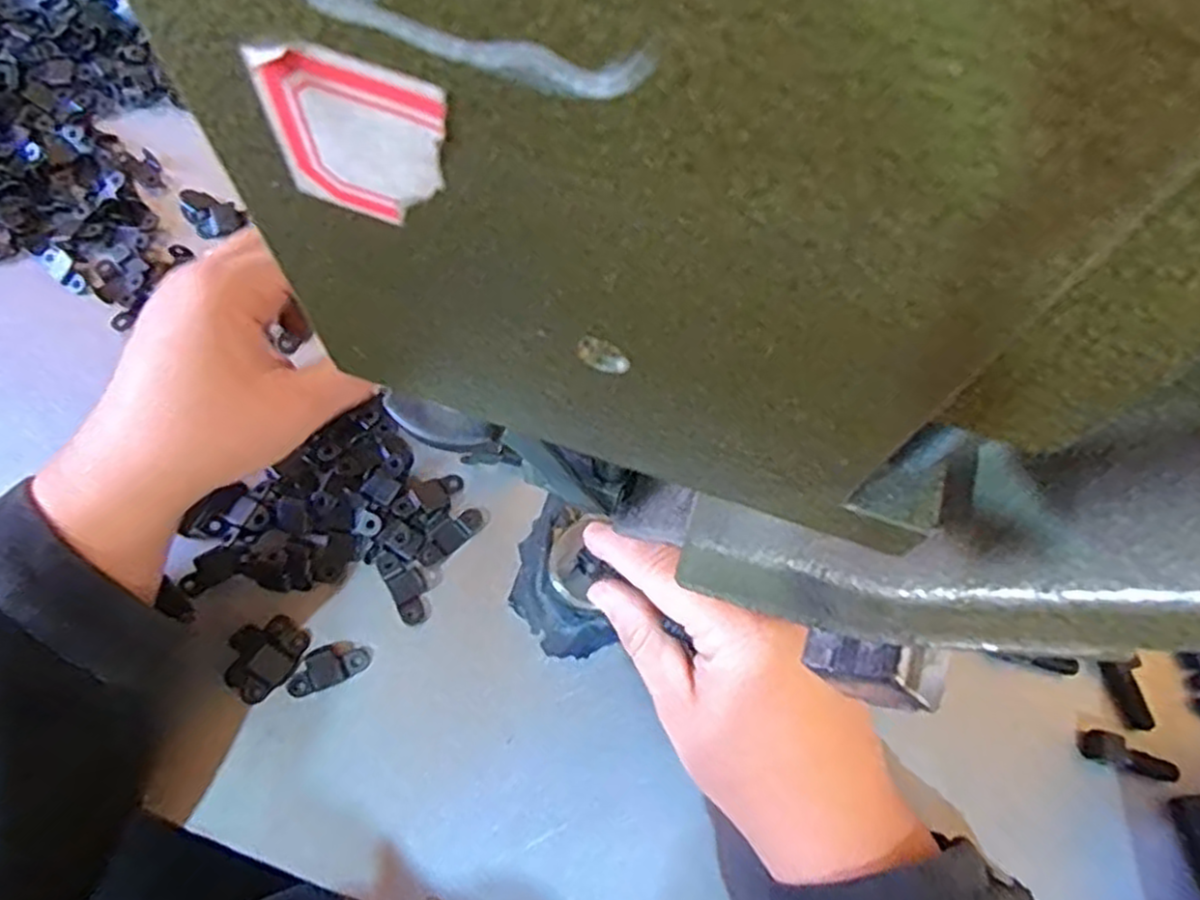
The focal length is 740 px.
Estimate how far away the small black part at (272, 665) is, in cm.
32.1
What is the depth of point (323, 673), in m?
0.32
